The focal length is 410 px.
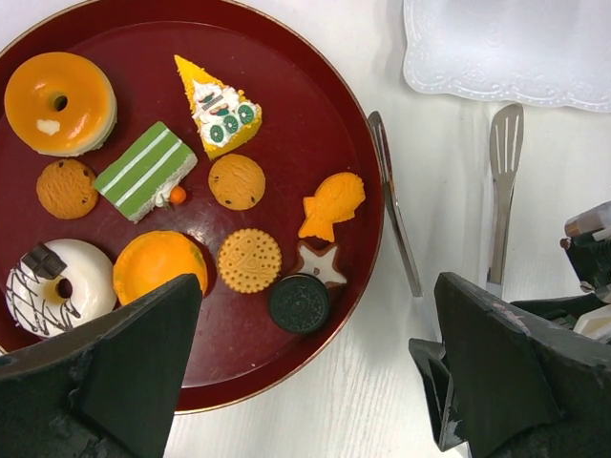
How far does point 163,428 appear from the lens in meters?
0.115

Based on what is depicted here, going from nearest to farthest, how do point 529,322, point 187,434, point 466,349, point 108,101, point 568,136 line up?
point 529,322, point 466,349, point 108,101, point 187,434, point 568,136

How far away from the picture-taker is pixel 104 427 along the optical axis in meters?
0.085

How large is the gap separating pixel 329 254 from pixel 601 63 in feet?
1.000

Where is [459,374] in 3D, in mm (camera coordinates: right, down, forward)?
(47, 44, 122)

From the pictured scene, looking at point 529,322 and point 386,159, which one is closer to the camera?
point 529,322

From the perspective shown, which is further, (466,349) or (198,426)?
(198,426)

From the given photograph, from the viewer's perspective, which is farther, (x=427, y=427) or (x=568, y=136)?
(x=568, y=136)

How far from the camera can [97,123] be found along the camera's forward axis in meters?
0.279

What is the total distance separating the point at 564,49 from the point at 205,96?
31.6 cm

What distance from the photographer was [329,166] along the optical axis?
12.88 inches

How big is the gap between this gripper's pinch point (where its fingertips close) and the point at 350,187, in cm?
17.0

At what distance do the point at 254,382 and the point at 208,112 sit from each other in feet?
0.637

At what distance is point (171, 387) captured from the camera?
122 mm

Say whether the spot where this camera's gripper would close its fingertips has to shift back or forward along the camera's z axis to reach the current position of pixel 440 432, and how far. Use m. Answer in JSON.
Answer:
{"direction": "forward", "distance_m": 0.090}

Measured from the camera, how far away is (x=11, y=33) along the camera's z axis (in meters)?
0.309

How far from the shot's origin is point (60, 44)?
0.299 meters

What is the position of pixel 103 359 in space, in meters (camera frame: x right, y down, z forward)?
(-0.041, 0.026, 0.084)

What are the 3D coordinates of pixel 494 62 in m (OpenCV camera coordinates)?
(0.162, -0.143, 0.346)

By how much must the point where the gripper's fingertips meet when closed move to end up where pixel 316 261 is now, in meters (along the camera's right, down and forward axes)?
(0.004, 0.006, 0.161)

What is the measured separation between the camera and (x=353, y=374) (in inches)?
12.78

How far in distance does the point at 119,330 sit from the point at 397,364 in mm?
277

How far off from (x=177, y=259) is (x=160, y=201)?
4.2 centimetres

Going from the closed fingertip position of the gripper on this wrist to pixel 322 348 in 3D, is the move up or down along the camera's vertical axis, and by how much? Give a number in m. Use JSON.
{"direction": "down", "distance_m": 0.067}

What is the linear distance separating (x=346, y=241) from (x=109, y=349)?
0.817 feet

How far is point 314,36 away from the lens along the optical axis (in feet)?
1.097

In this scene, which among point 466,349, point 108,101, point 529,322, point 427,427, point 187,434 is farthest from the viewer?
point 427,427
